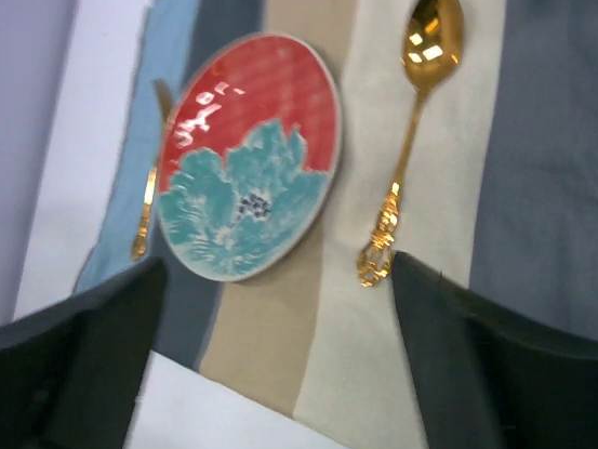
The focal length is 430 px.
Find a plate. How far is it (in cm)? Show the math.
Pixel: (253, 134)
Edge pixels: (229, 280), (270, 34)
Size in the image = √((270 - 229)² + (280 - 34)²) = 249 px
True size ≈ 20.8 cm
Depth = focal length × true size / size in the image = 430 × 20.8 / 249 = 35.9 cm
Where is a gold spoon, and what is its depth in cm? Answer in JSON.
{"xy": [434, 37], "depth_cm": 26.9}
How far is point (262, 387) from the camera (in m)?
0.330
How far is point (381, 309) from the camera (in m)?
0.278
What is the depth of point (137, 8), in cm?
57.1
